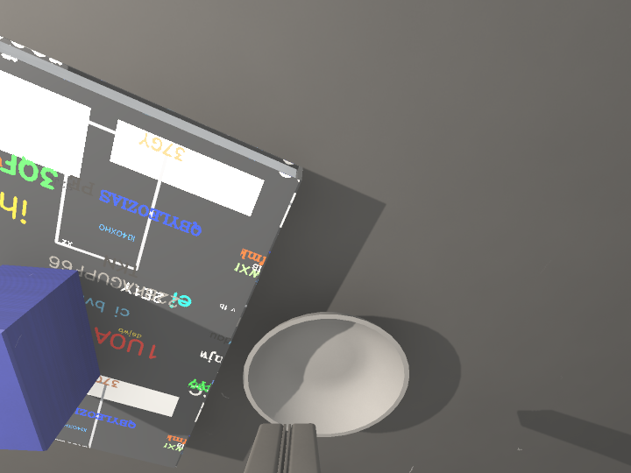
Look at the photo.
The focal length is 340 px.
(1) Is the block seen at [42, 354] less than 3.3 inches away from where the picture was taken?
A) No
B) Yes
Solution: A
(2) Say how far the bowl seen at [326, 373] is from the book seen at [136, 240].
A) 1.3 inches
B) 2.1 inches
C) 5.7 inches
D) 3.5 inches
Solution: C
(3) What is the depth value of the book seen at [136, 240]?
A) 4.2 inches
B) 6.3 inches
Solution: B
(4) Which of the point at [28, 321] and the bowl seen at [326, 373] is at the greater distance from the camera?
A) the bowl seen at [326, 373]
B) the point at [28, 321]
Solution: A
(5) What is the distance between the camera and the point at [482, 56]?
A) 12.9 inches
B) 27.3 inches
C) 6.1 inches
Solution: C
